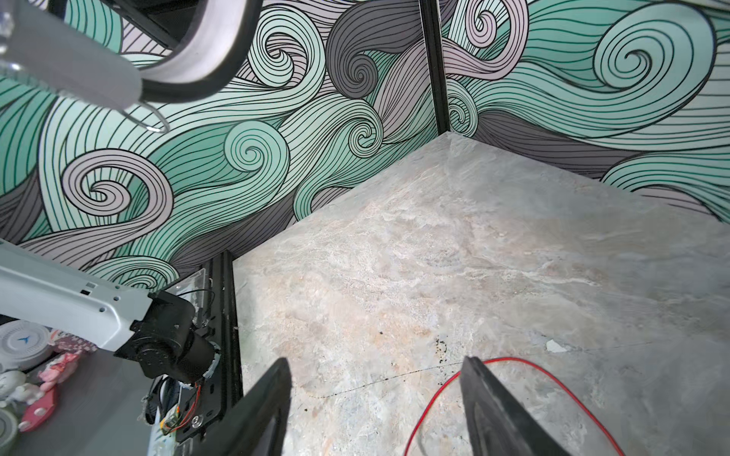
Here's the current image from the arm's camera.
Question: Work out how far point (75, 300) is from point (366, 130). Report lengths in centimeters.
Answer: ~63.9 centimeters

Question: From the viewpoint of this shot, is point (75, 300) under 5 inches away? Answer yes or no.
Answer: No.

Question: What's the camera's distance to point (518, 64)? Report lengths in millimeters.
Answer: Depth: 544 millimeters.

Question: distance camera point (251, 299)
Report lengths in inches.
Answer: Its depth is about 21.4 inches.

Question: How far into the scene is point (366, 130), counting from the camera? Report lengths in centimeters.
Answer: Estimated at 73.6 centimeters.

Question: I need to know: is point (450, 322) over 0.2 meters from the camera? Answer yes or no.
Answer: Yes.

